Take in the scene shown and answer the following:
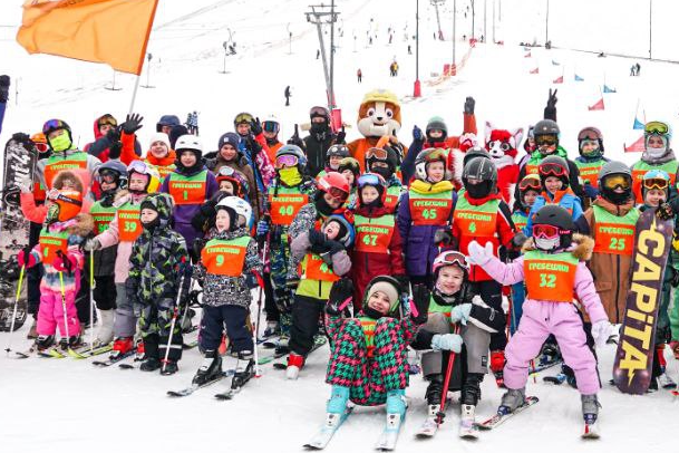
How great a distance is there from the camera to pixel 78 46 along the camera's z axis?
1023cm

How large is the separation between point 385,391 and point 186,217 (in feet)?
9.59

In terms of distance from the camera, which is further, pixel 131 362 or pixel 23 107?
pixel 23 107

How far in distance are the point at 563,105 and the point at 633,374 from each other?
26011 mm

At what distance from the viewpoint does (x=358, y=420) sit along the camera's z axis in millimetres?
5987

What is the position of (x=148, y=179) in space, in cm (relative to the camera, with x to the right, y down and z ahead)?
(-174, -45, 776)

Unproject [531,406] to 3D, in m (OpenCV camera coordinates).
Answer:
(1.43, 1.33, 6.17)

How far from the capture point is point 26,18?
34.5ft

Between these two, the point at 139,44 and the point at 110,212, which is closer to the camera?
the point at 110,212

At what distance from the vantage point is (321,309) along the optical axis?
7.26 metres

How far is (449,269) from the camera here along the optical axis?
609cm

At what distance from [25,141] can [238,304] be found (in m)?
3.96

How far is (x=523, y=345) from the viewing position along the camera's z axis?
234 inches

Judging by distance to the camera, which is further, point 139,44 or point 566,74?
point 566,74

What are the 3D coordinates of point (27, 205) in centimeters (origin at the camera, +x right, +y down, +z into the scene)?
(-308, -22, 854)

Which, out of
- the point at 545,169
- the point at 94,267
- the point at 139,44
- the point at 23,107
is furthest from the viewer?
the point at 23,107

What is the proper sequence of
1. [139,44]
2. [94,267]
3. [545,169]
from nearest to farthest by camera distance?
1. [545,169]
2. [94,267]
3. [139,44]

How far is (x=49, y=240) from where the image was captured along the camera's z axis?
25.7ft

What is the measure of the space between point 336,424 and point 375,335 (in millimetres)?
687

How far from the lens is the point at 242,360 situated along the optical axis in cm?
710

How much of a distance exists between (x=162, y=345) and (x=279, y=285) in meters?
1.30

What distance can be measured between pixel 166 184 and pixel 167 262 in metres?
1.08

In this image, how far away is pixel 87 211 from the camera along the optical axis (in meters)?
7.95
